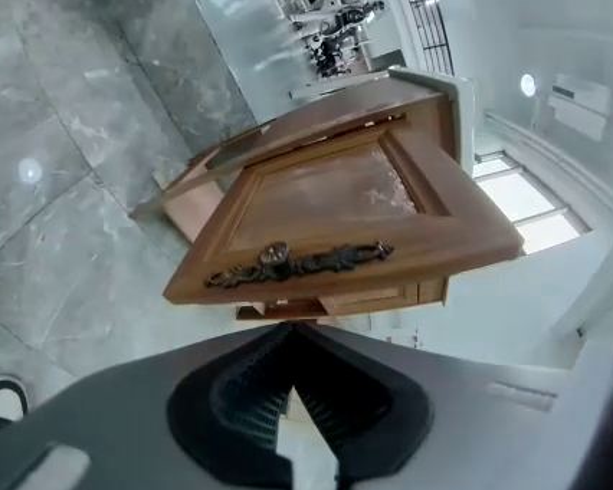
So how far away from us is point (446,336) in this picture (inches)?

97.9 in

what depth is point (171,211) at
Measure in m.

0.505 m

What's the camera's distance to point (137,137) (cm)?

52.6 cm

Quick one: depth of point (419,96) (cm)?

26.3 cm

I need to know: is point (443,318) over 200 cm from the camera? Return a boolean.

true

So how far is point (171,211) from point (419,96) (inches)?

23.3 in

